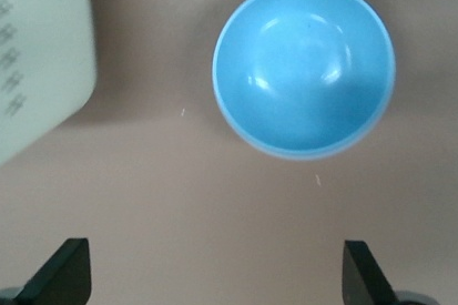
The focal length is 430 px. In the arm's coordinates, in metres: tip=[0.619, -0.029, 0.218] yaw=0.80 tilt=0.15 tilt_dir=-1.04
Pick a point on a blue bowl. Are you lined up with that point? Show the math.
Blue bowl: at (304, 59)
Going straight down, the gripper lands at: (238, 131)
Offset right in the picture ≈ 0.052 m
Offset up in the picture ≈ 0.051 m
Picture right, in the arm's axes = (cos(yaw), sin(yaw)) = (cos(0.80), sin(0.80)) = (0.697, 0.717)
Picture up, in the arm's axes = (-sin(yaw), cos(yaw)) = (-0.717, 0.697)
Move = offset right · picture right + offset up · picture up = 0.052 · (0.697, 0.717) + 0.051 · (-0.717, 0.697) = (0.000, 0.073) m
New position = tip + move = (0.619, -0.029) + (0.000, 0.073) = (0.619, 0.044) m
Length of the move = √(0.000² + 0.073²) = 0.073 m
Lined up (within 0.02 m)? 0.073 ≥ 0.02, so no
